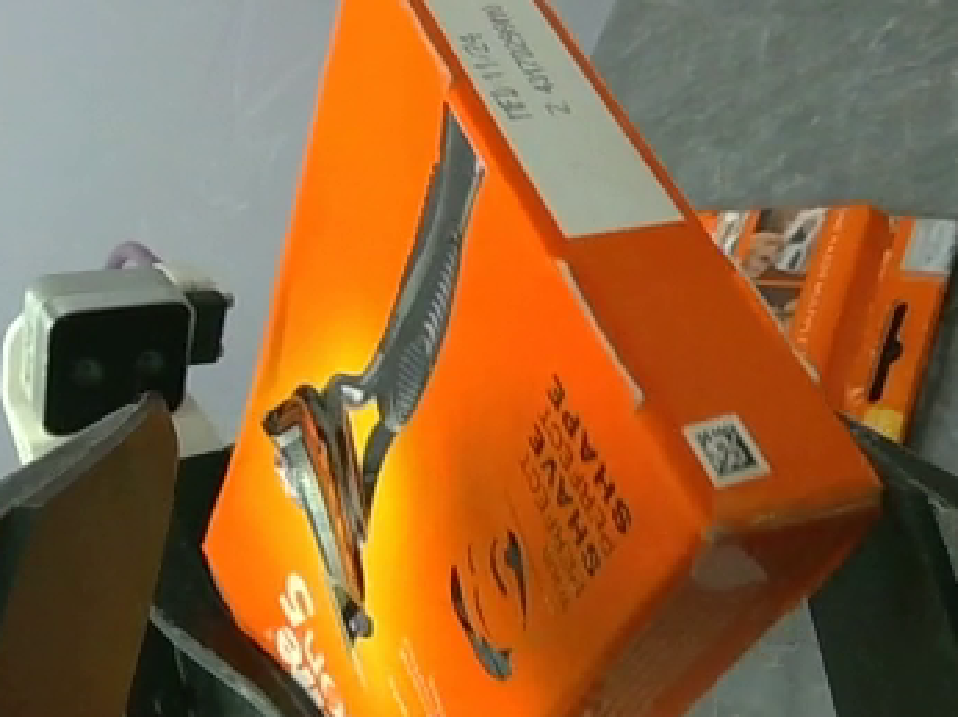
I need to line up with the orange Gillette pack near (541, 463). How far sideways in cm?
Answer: 0.8 cm to the right
